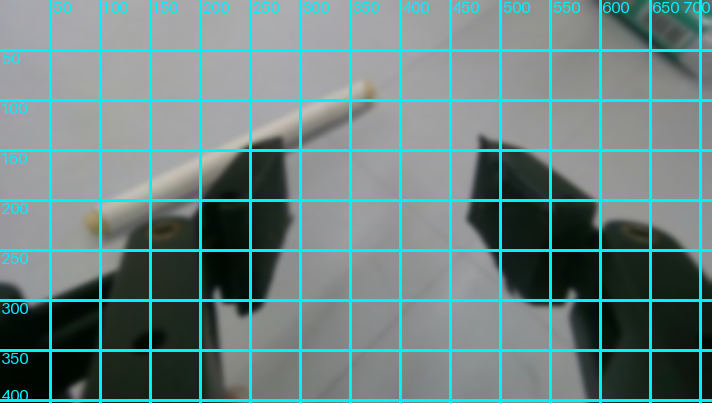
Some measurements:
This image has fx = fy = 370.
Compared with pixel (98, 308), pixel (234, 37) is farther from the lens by 15.6 centimeters.
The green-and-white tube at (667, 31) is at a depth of 20.2 centimeters.
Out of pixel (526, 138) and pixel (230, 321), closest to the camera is pixel (230, 321).
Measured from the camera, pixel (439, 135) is 18.7 centimeters away.
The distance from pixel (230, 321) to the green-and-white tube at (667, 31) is 27.1 centimeters.
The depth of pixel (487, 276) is 14.9 centimeters.
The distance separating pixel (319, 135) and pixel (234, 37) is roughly 9.7 centimeters.
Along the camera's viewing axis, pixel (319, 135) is 18.7 centimeters out.
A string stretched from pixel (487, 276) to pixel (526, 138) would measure 7.9 centimeters.
